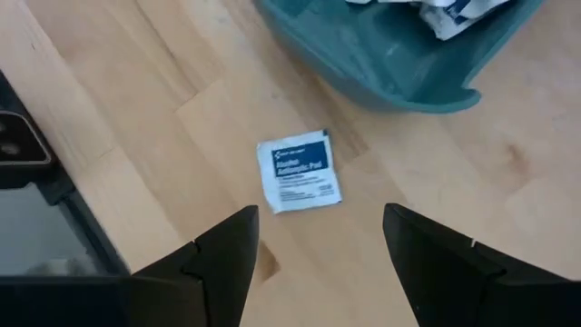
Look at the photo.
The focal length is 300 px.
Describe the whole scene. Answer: A pale wooden surface is seen from above, with a flat white packet with a dark blue label lying on it. A teal bin holding similar-looking packets sits at the top, and a black-framed object with a grey area is at the left edge. Two black gripper fingers reach in from the bottom.
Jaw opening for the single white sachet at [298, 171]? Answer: About 4.6 centimetres, judging by the image.
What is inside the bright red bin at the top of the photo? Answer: The bin is teal, not red, and it holds white and dark blue packets.
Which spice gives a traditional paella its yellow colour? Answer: Saffron
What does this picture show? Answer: A small white and blue packet lies on a wooden surface between a teal bin and the black fingers of a gripper.
